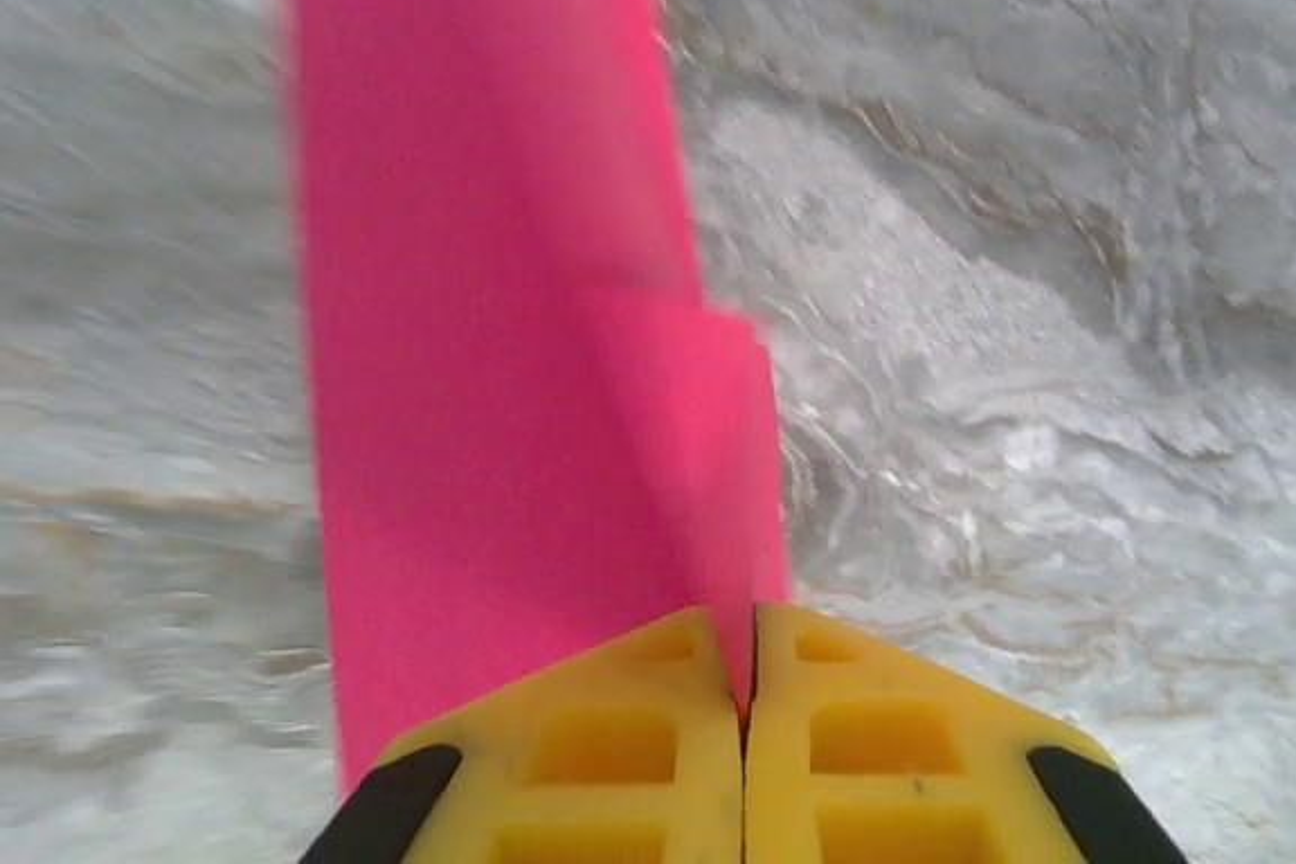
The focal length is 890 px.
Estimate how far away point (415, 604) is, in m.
0.213
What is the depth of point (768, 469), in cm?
25.7
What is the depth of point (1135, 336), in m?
0.322
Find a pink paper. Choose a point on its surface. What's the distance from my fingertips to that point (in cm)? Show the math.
Where the fingertips would meet: pixel (743, 657), depth ≈ 9.3 cm
Pink paper: pixel (547, 437), depth ≈ 23.4 cm
Forward = object depth − fingertip depth = 23.4 − 9.3 = 14.1 cm
Right of the fingertips ≈ -5.0 cm
Down from the fingertips ≈ -0.5 cm
Total distance = √(forward² + right² + down²) = √(14.1² + (-5.0)² + (-0.5)²) = 15.0 cm
